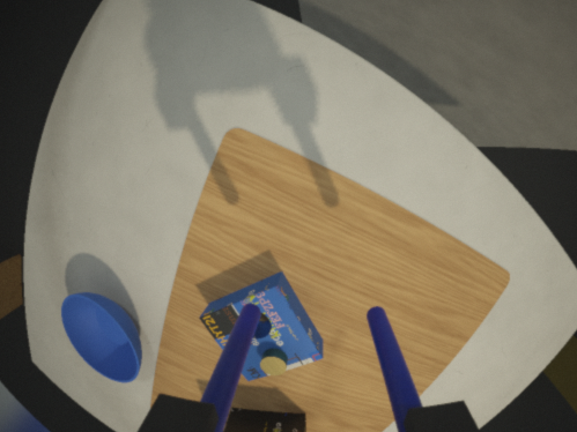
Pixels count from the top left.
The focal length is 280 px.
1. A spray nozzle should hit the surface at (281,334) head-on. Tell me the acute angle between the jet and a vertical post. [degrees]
0
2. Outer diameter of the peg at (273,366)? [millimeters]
23
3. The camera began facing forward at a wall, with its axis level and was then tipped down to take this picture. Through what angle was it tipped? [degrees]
76
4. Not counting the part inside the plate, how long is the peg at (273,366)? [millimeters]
12
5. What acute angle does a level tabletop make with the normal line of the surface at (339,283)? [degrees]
90
